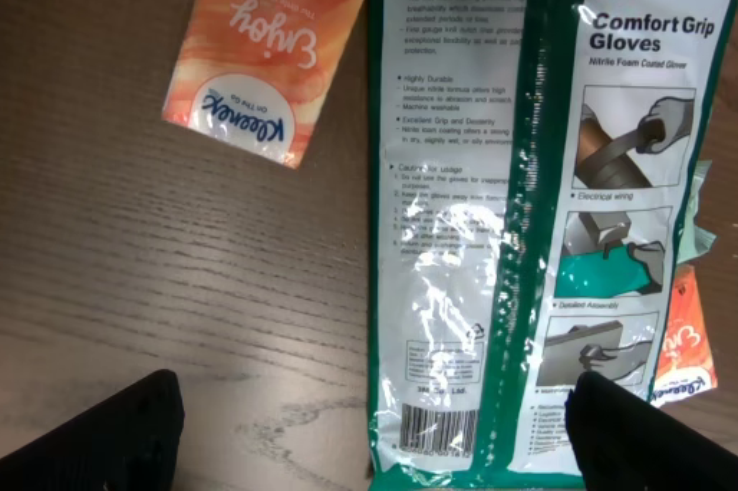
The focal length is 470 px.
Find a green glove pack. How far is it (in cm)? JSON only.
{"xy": [544, 72], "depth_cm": 17.0}
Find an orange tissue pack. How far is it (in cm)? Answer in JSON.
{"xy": [273, 19], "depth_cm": 15.6}
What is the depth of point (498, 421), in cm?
21.9
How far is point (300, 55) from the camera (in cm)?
16.0
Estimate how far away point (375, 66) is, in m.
0.177
